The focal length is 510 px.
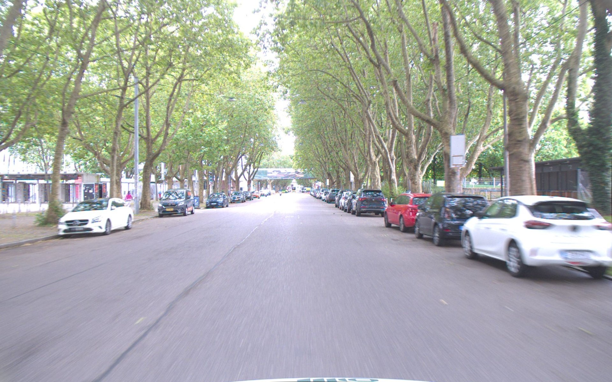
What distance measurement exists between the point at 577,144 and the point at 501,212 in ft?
58.5

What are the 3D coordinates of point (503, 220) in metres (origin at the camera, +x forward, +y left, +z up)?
(10.25, -3.83, -0.62)

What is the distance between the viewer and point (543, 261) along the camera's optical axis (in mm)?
8977

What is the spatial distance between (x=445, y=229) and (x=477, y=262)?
3.14m

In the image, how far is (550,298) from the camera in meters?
7.38

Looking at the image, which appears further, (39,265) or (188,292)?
(39,265)

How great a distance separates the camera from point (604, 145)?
23.9m

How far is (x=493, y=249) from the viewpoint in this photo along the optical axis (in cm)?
1060

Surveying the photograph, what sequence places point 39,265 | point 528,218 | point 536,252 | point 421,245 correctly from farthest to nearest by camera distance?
point 421,245
point 39,265
point 528,218
point 536,252

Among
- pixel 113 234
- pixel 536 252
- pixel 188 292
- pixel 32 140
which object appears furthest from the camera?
pixel 32 140

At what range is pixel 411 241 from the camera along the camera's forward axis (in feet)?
51.0

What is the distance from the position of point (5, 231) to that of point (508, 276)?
787 inches

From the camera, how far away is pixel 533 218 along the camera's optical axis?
929 cm

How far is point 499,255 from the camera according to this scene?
1031 centimetres

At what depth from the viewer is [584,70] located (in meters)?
31.3

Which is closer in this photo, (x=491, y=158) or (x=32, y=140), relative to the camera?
(x=32, y=140)

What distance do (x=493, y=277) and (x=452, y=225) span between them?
17.0 ft

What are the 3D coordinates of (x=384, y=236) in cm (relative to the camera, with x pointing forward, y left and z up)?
(1741, -248, -157)

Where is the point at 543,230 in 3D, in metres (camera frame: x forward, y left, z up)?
(9.01, -4.08, -0.71)

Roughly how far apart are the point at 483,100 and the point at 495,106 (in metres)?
10.8

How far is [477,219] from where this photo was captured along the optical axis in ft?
38.1

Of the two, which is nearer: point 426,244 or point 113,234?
point 426,244

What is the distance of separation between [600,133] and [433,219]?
13527mm
